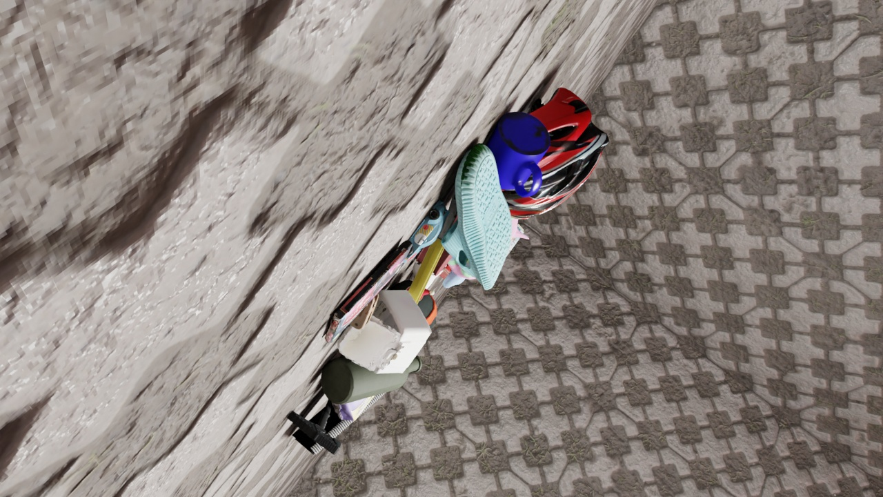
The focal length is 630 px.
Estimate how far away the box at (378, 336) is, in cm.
94.8
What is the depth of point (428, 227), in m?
0.90
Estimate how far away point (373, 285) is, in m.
0.80
